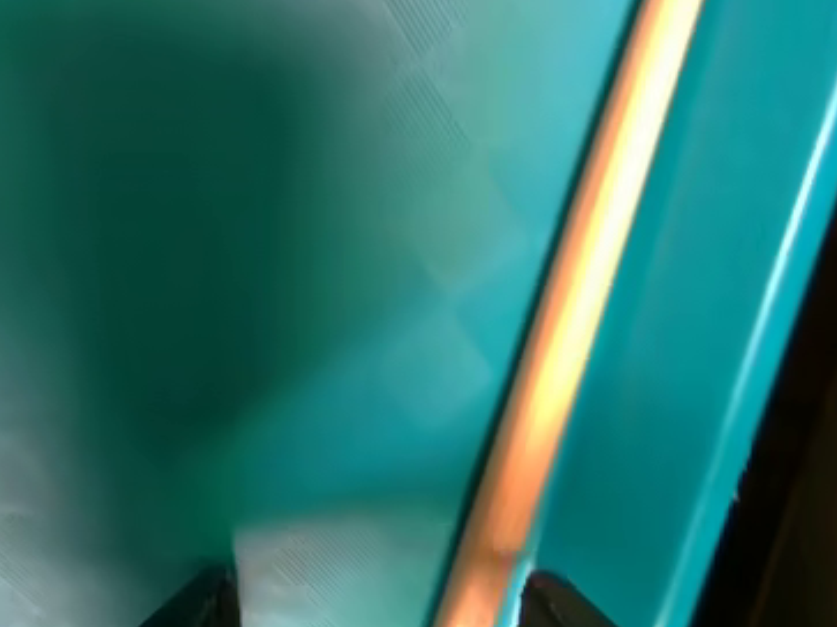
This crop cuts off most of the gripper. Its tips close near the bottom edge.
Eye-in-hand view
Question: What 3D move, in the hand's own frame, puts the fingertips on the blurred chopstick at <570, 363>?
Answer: 24 mm to the right, 29 mm up and 12 mm forward.

